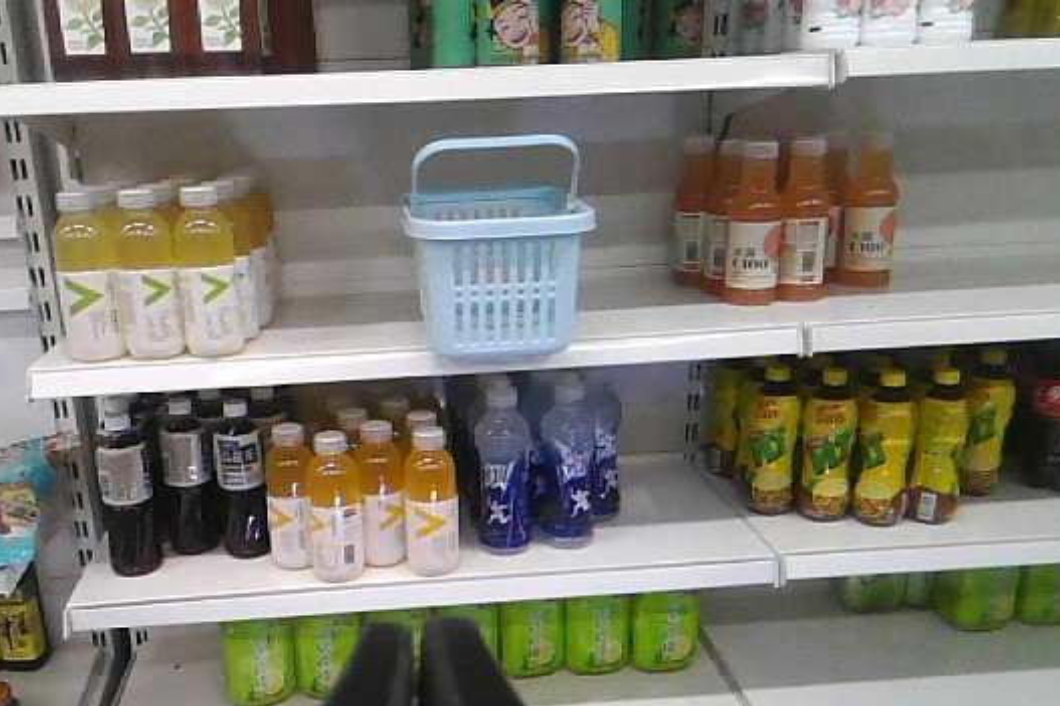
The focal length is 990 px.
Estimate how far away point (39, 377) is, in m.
1.038
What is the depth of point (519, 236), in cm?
95.6
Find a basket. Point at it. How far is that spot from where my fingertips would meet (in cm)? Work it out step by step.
Where the fingertips would meet: pixel (419, 689), depth ≈ 12.0 cm
Basket: pixel (497, 252), depth ≈ 96.5 cm
Forward = object depth - fingertip depth = 96.5 - 12.0 = 84.5 cm
Right of the fingertips ≈ 7.9 cm
Down from the fingertips ≈ -21.6 cm
Distance = √(forward² + right² + down²) = √(84.5² + 7.9² + (-21.6)²) = 87.6 cm
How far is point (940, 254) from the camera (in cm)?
149.2
